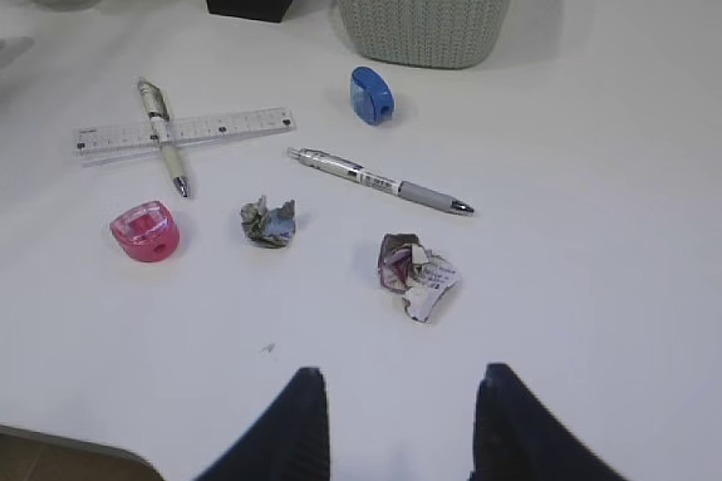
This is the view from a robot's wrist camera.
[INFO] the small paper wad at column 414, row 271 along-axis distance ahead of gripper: 9.8 inches
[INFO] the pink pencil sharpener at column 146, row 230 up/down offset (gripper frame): Down: 3.2 inches
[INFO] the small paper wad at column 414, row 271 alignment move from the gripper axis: Right: 0.6 inches; down: 3.8 inches
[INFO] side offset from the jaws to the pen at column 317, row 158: Left: 2.1 inches
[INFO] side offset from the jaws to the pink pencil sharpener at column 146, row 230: Left: 6.4 inches
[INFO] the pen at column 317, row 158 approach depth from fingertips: 13.8 inches
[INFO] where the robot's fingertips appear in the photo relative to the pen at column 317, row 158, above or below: Below
